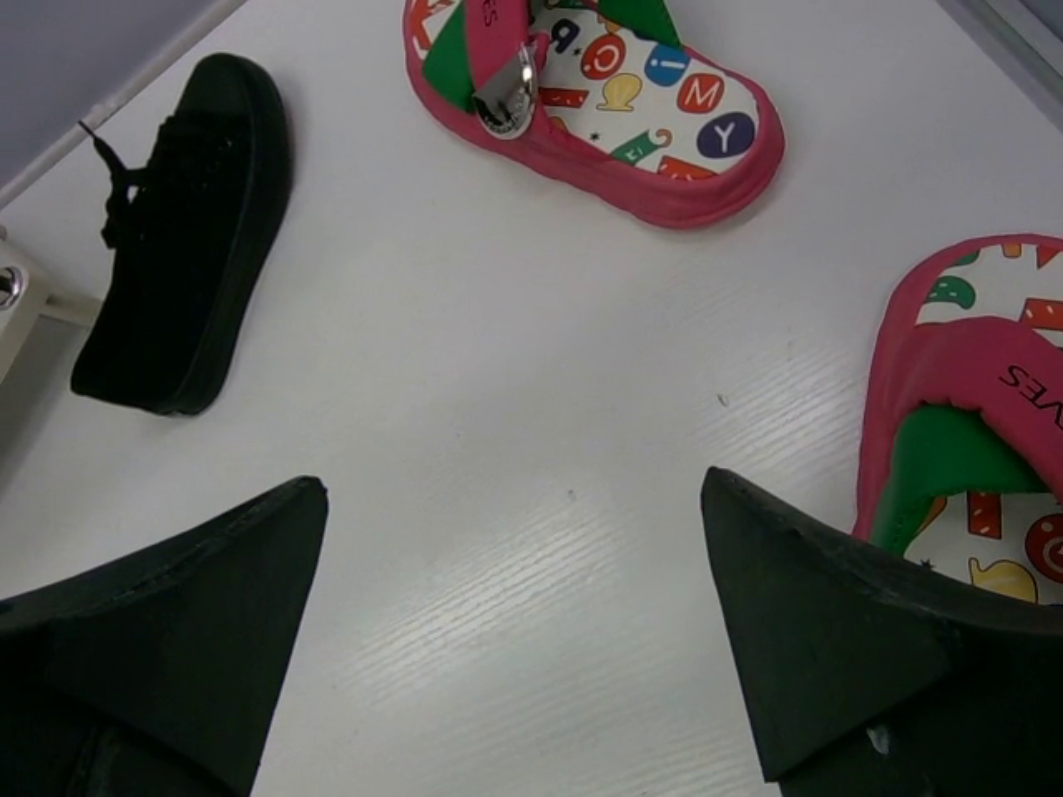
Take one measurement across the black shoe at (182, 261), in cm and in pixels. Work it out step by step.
Real size ≈ 24.0 cm
Edge pixels: (169, 414), (200, 62)
Size in the image = √((200 − 169)² + (414 − 62)²) = 353 px
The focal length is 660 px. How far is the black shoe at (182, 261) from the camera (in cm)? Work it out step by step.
Depth = focal length × real size ÷ size in the image = 660 × 24.0 ÷ 353 = 44.9 cm
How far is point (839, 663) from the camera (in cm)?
8.2
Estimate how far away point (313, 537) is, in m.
0.140
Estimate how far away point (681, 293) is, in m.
0.346
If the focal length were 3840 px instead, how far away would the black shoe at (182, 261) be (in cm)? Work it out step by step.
Depth = focal length × real size ÷ size in the image = 3840 × 24.0 ÷ 353 = 261.1 cm
